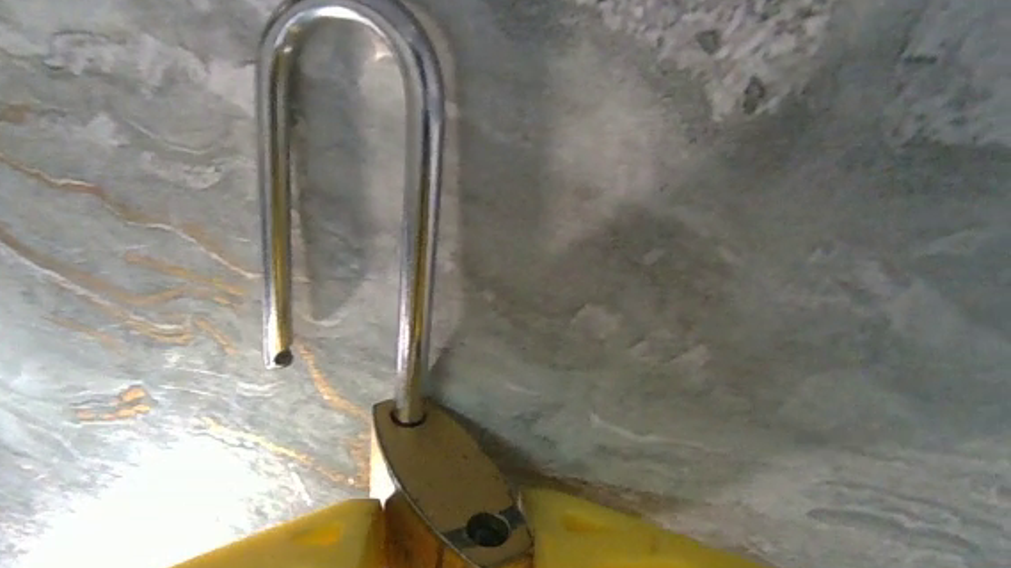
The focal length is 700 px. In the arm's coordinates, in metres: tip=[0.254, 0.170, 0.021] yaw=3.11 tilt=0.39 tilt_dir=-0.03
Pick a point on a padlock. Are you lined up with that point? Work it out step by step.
Padlock: pixel (445, 524)
Going straight down, the gripper lands at: (452, 527)
Offset right in the image ≈ 0.002 m
Offset up in the image ≈ 0.009 m
Image right, in the arm's axes = (cos(yaw), sin(yaw)) = (cos(3.11), sin(3.11)) = (-1.000, 0.032)
Image up, in the arm's axes = (-sin(yaw), cos(yaw)) = (-0.032, -1.000)
Move = offset right × image right + offset up × image up = 0.002 × (-1.000, 0.032) + 0.009 × (-0.032, -1.000) = (-0.002, -0.009) m
Goal = tip + move = (0.254, 0.170) + (-0.002, -0.009) = (0.252, 0.161) m
Length of the move = √((-0.002)² + (-0.009)²) = 0.009 m
Lined up (within 0.02 m)? 0.009 < 0.02, so yes
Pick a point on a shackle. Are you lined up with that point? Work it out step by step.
Shackle: pixel (354, 176)
Going straight down, the gripper lands at: (452, 527)
Offset right in the image ≈ -0.016 m
Offset up in the image ≈ 0.046 m
Image right, in the arm's axes = (cos(yaw), sin(yaw)) = (cos(3.11), sin(3.11)) = (-1.000, 0.032)
Image up, in the arm's axes = (-sin(yaw), cos(yaw)) = (-0.032, -1.000)
Move = offset right × image right + offset up × image up = -0.016 × (-1.000, 0.032) + 0.046 × (-0.032, -1.000) = (0.015, -0.047) m
Goal = tip + move = (0.254, 0.170) + (0.015, -0.047) = (0.269, 0.123) m
Length of the move = √(0.015² + (-0.047)²) = 0.049 m
Lined up (within 0.02 m)? 0.049 ≥ 0.02, so no
